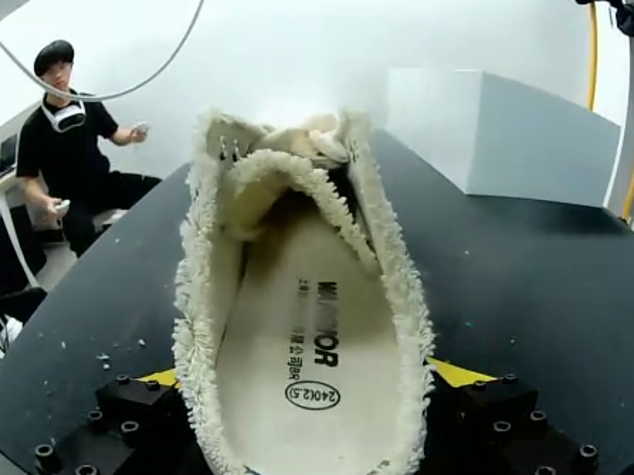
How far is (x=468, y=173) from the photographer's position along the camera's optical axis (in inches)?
11.69

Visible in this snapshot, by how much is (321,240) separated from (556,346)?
14.9 cm

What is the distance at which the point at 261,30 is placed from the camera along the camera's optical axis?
1.210 meters

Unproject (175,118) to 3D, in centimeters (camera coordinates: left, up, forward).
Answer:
(76.6, 65.9, 141.4)

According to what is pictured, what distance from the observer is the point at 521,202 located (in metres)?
0.297

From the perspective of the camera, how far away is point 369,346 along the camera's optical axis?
101mm

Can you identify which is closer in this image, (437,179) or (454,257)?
(454,257)

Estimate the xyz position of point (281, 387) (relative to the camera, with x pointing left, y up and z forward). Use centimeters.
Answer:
(1.1, -4.7, 8.6)

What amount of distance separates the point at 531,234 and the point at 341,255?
21.1cm

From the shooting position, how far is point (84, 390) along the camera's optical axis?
0.330 feet

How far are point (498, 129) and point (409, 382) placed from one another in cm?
30.5

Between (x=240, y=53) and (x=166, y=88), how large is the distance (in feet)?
1.445

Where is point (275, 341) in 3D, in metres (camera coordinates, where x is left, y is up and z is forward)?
(0.015, -0.038, 0.105)

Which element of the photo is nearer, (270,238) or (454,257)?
(270,238)

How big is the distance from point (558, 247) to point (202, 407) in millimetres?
295

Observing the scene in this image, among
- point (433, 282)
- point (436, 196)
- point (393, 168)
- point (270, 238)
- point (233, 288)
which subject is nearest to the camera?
point (233, 288)

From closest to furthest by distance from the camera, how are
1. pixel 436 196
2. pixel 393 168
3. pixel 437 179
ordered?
pixel 436 196, pixel 437 179, pixel 393 168

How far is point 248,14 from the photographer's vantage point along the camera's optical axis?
3.812ft

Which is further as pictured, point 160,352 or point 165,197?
point 165,197

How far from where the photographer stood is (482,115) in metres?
0.260

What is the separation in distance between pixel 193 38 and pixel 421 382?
5.561 feet

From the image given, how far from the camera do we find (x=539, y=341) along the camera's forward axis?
12.7 cm

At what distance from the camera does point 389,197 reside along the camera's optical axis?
0.293 m
